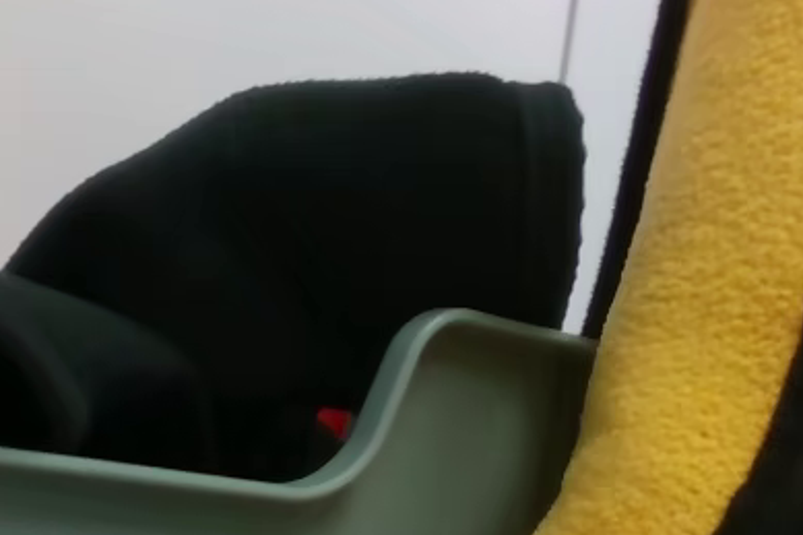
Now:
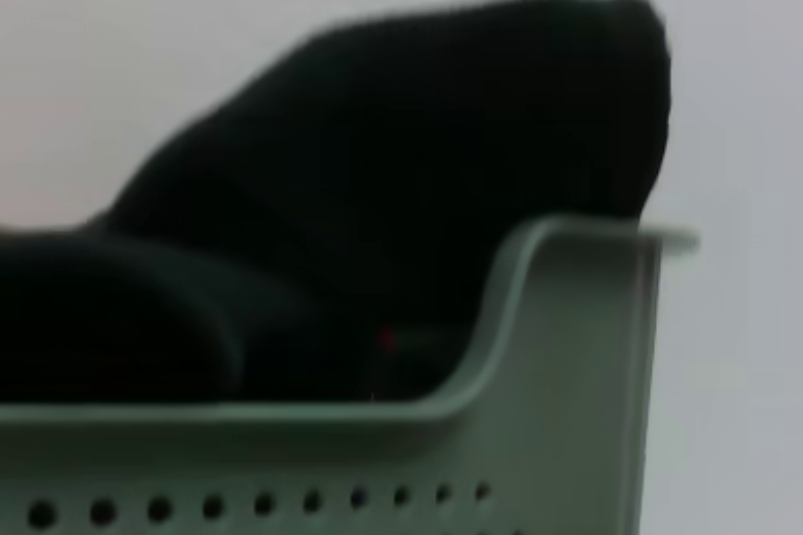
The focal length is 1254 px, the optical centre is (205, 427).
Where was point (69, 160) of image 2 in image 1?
hidden
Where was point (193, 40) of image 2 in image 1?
hidden
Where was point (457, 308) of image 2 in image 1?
[353, 396]
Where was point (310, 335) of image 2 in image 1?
[185, 401]
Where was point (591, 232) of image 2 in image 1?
[496, 333]
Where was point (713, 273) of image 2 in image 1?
hidden
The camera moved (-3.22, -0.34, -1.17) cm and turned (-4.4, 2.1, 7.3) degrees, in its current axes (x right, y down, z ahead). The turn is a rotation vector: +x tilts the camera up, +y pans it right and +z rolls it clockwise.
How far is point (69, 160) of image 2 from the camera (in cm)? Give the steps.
In image 1: hidden, so can't triangulate
Depth ≈ 47.1 cm
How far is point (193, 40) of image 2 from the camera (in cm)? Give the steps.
In image 1: hidden, so can't triangulate
Depth ≈ 49.6 cm
